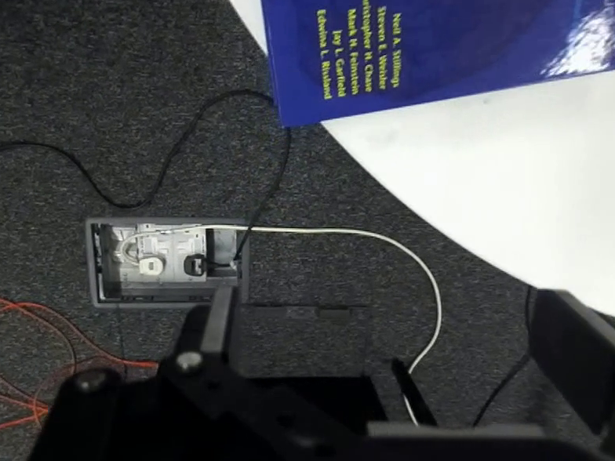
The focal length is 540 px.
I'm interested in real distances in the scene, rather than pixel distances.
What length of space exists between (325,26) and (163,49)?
786 millimetres

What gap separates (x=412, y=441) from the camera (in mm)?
85

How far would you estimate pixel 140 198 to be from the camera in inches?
42.67

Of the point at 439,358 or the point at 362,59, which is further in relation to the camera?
the point at 439,358

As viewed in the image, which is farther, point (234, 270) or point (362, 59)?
point (234, 270)

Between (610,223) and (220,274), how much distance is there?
86.4 cm

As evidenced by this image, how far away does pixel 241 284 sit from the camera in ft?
3.864

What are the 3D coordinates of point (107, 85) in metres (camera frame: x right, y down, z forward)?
(-0.381, -0.275, 1.005)

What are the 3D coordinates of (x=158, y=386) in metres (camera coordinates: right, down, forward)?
(-0.031, 0.032, 0.109)

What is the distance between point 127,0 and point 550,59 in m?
0.847

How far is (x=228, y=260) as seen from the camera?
116.2 centimetres

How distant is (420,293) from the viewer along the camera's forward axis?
1.240 metres

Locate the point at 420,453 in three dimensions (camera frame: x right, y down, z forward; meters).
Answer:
(0.017, 0.034, 0.082)

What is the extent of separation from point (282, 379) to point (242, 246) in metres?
0.344

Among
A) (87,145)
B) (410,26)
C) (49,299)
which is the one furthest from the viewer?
(49,299)

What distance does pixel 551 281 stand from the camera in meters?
0.433

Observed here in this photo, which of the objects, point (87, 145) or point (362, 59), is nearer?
point (362, 59)

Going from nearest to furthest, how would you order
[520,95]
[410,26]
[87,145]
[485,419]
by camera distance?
1. [410,26]
2. [520,95]
3. [87,145]
4. [485,419]

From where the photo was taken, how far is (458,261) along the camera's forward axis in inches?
48.34

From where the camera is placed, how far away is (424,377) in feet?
4.329

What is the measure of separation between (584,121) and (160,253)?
3.005ft

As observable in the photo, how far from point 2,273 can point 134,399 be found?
1159 millimetres

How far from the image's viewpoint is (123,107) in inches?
40.23
